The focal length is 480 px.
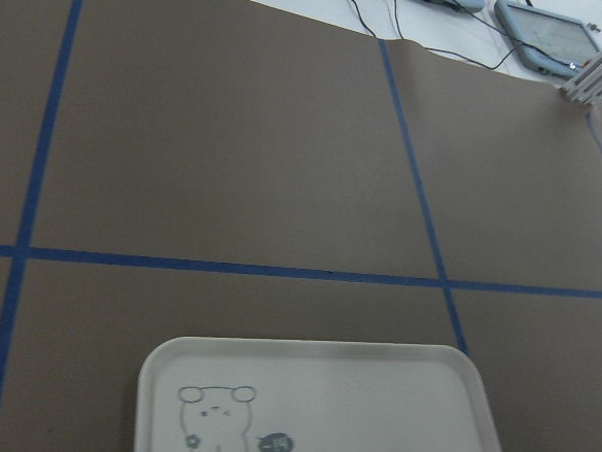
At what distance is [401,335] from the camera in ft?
1.524

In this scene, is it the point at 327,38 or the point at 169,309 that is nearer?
the point at 169,309

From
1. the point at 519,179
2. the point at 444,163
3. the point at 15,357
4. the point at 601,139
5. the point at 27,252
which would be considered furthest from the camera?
the point at 601,139

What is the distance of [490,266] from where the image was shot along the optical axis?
55.3cm

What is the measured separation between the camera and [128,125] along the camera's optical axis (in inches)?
18.65

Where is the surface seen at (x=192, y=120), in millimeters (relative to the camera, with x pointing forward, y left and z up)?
(505, 113, 110)

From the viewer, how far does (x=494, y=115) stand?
0.716m

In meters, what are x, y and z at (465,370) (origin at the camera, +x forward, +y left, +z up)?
(0.461, -0.159, -0.140)

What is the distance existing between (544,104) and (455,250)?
1.336 ft

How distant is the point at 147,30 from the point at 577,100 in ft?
2.333

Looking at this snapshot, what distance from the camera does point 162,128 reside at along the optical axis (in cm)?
48.6

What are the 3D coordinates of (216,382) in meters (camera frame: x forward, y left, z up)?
(0.380, 0.066, -0.123)

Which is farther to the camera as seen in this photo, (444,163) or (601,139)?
(601,139)

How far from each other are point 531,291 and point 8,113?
57.5 cm

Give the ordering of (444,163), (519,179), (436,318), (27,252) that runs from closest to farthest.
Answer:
(27,252) < (436,318) < (444,163) < (519,179)

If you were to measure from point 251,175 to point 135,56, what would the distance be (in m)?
0.185

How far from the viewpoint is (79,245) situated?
0.398 meters

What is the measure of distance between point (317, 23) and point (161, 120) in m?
0.305

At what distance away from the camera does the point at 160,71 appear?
20.57 inches

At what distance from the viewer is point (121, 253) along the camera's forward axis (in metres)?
0.408

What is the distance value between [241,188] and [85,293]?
0.575ft

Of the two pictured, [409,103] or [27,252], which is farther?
[409,103]

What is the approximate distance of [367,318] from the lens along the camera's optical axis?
1.511ft
